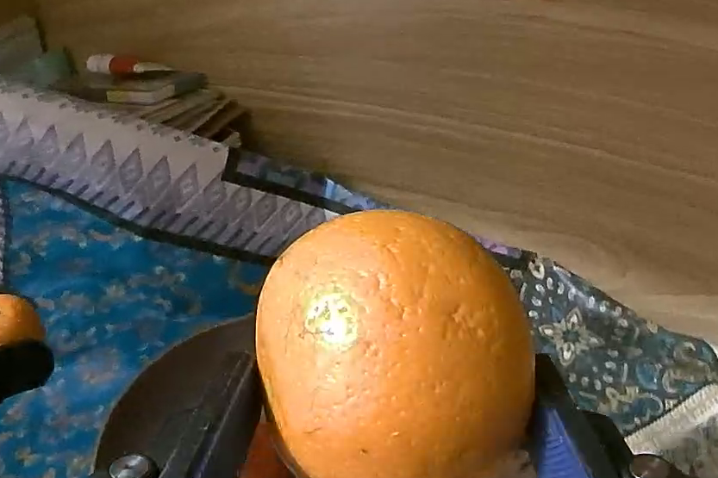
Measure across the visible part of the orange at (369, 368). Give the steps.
Actual size ≈ 5.0 cm
Endpoints: (266, 391), (530, 334)
Size in pixels = √((530 - 266)² + (391 - 334)²) = 270 px
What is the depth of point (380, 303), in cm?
8.8
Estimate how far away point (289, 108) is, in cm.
34.5
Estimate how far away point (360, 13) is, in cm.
28.7
